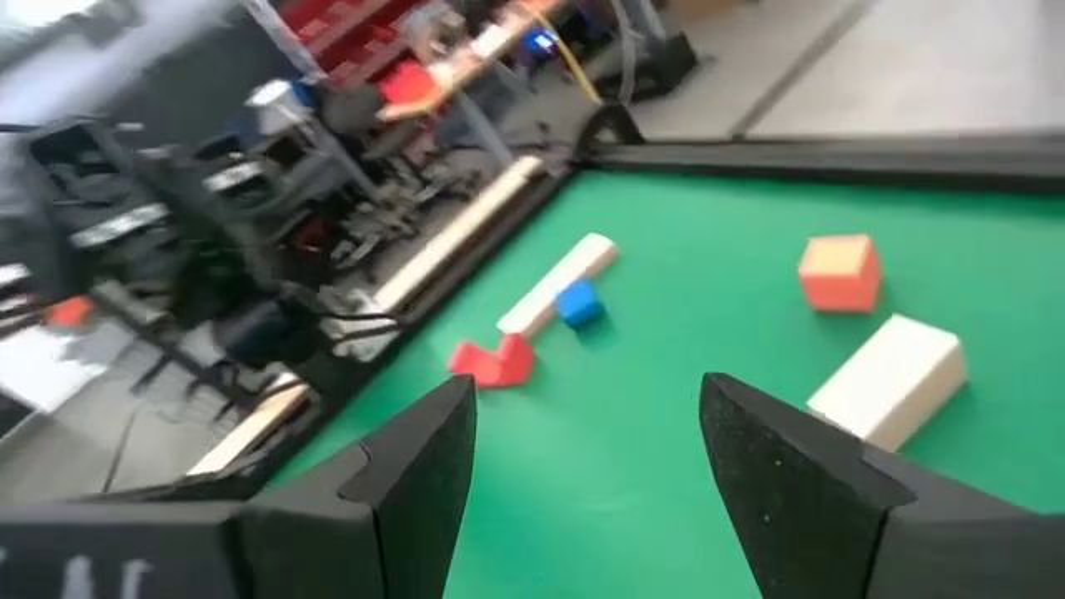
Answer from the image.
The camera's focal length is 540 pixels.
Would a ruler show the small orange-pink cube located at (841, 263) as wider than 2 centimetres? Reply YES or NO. YES
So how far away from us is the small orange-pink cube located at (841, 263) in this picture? It's about 28.3 centimetres away.
